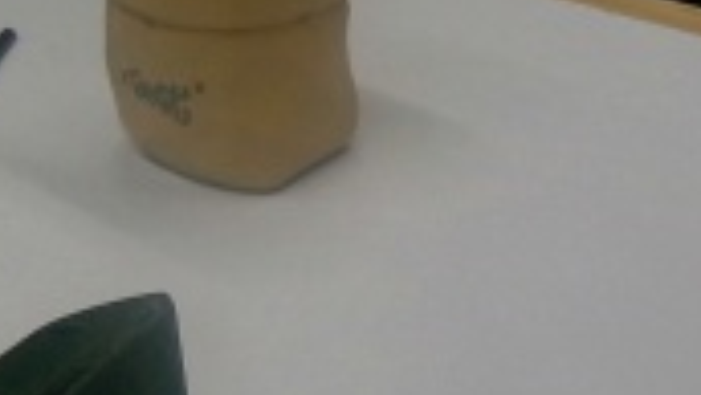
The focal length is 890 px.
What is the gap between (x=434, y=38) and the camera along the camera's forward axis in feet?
1.409

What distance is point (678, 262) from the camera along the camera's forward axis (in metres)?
0.267

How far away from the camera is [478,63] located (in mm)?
404

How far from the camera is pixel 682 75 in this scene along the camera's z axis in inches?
15.21

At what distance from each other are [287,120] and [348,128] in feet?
0.103

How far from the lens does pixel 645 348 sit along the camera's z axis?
0.767ft

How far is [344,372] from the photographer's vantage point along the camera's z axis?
235mm

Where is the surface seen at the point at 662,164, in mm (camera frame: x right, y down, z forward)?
(116, -13, 319)

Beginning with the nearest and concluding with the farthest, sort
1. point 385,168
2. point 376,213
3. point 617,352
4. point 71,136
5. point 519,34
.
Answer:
point 617,352
point 376,213
point 385,168
point 71,136
point 519,34

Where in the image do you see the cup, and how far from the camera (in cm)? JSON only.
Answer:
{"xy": [230, 46], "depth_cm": 28.8}

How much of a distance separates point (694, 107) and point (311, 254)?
7.17 inches

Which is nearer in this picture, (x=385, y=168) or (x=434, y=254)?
(x=434, y=254)

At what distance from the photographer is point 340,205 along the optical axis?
306 mm

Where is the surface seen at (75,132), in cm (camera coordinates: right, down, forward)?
(-9.8, -2.3, 36.0)

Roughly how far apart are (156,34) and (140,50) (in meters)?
0.011

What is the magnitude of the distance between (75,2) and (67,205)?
0.195 m

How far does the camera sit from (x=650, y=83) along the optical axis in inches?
15.03

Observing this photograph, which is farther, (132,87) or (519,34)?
(519,34)
